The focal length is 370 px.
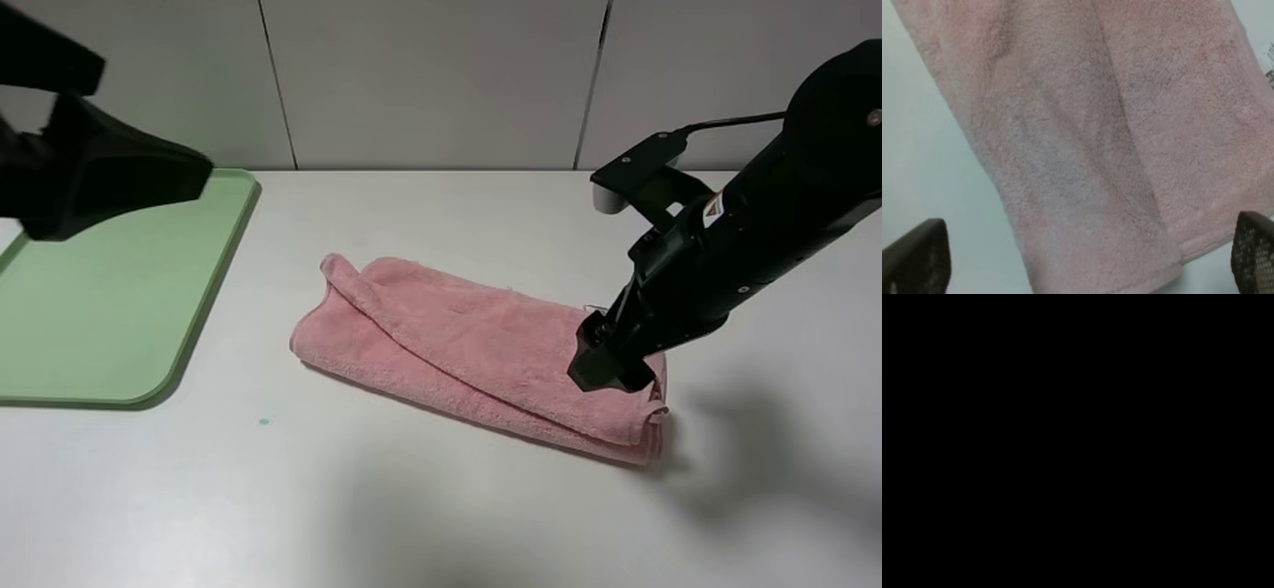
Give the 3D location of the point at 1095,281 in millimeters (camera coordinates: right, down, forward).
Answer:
(9, 66, 185)

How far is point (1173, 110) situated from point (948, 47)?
0.123 m

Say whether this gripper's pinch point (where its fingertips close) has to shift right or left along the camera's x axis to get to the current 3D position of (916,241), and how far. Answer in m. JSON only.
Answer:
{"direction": "left", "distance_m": 0.047}

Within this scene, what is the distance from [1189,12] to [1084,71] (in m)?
0.069

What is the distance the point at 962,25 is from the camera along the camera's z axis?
0.180 m

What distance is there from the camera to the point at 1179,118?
0.208 metres

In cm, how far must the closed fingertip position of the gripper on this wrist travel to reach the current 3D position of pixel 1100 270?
7.3

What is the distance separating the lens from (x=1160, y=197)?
21.1cm

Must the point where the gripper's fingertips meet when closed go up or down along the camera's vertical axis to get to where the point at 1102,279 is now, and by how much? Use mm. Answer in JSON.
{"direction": "down", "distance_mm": 34}

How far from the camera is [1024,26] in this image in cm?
18.7

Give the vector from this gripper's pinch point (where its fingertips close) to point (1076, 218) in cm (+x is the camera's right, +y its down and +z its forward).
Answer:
(-0.5, 0.5, 6.9)

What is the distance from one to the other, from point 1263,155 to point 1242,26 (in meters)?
0.073

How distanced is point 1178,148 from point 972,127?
0.113m

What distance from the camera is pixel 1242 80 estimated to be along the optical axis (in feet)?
0.680

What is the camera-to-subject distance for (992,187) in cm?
22.1

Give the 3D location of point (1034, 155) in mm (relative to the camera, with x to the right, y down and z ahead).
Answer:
(-21, 3, 186)

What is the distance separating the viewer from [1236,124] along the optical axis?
209 millimetres

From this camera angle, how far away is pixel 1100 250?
0.612 ft

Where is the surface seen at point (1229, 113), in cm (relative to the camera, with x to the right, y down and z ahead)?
(8.6, -2.0, 20.9)

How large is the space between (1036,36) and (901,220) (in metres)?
0.135

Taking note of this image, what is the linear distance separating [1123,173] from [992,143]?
0.233 feet

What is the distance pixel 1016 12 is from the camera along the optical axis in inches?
7.32
